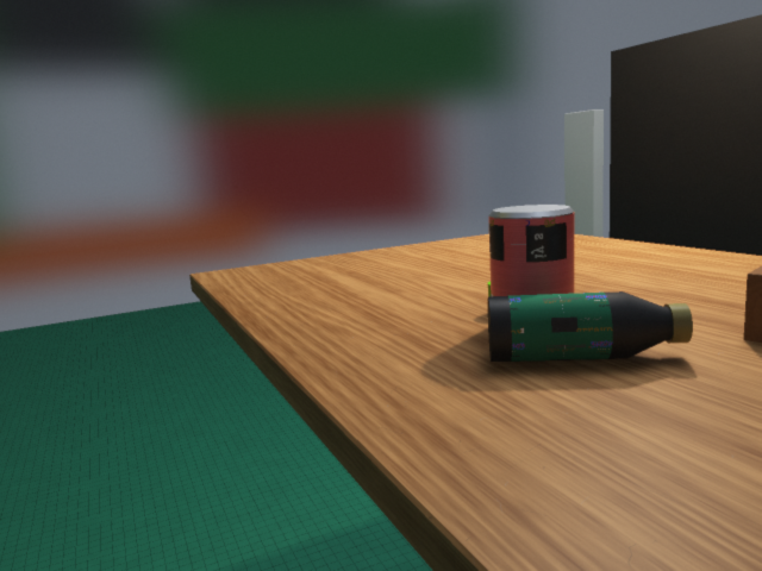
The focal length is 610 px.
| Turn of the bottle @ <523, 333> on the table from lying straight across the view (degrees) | 7° |
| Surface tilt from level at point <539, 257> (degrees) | 90° |
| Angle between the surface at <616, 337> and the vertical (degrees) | 4° |
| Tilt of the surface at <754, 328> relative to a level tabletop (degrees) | 90° |
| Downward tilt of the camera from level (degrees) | 12° |
